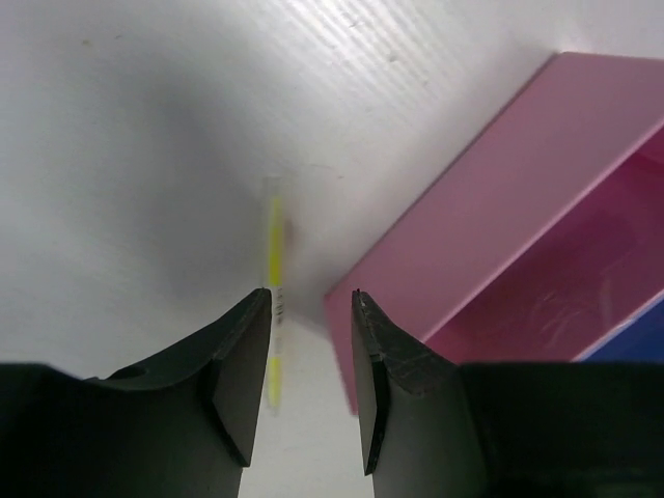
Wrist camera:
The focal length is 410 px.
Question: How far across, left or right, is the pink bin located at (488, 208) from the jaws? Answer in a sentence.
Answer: To be in line with the pink bin located at (488, 208), the fingertips should slide 2.8in right.

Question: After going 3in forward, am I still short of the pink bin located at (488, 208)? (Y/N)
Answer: N

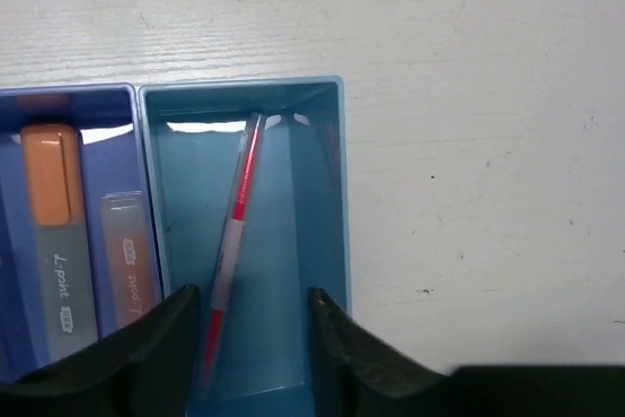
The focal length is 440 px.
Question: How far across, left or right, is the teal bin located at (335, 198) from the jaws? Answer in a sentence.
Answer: To be in line with the teal bin located at (335, 198), the fingertips should slide 1.3in right.

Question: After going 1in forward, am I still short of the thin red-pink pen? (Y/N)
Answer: Y

